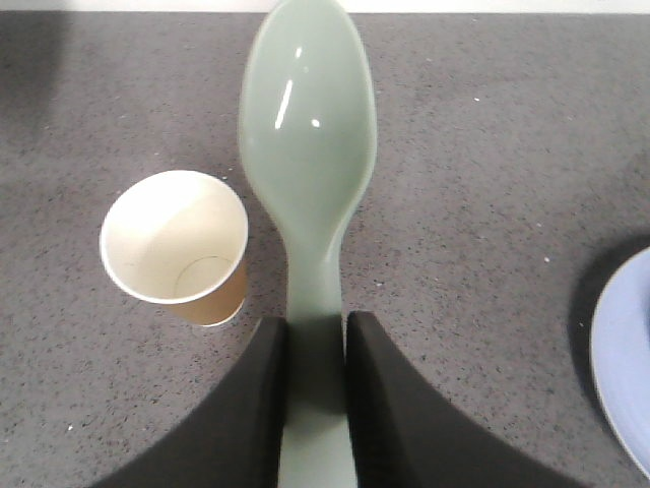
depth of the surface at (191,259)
42.2 centimetres from the camera.
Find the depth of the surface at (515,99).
The depth is 51.2 centimetres.
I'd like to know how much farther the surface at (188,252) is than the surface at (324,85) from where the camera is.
The gap is 24.9 centimetres.
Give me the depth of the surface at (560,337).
About 40.7 centimetres.
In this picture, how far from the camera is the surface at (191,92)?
Depth: 51.0 centimetres.
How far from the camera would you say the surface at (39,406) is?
38.3 centimetres, roughly.
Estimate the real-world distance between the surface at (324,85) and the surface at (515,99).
41.2 centimetres
